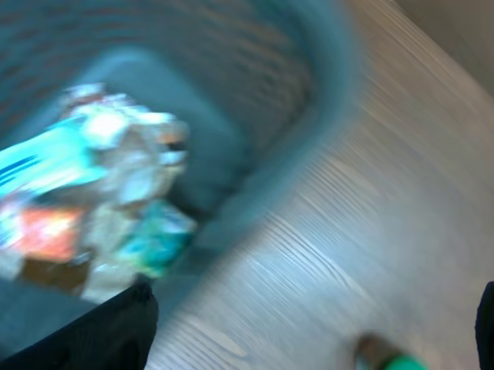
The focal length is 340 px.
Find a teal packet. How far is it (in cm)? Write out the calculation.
Location: (43, 164)
Edge pixels: (25, 142), (45, 193)
Size in the image = sqrt((45 - 25)^2 + (193 - 142)^2) = 55 px
Actual size: about 5.9 cm
Depth = focal length * actual size / size in the image = 340 * 5.9 / 55 = 36.5 cm
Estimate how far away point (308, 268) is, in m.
0.457
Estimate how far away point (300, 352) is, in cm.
44.2
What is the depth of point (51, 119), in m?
0.388
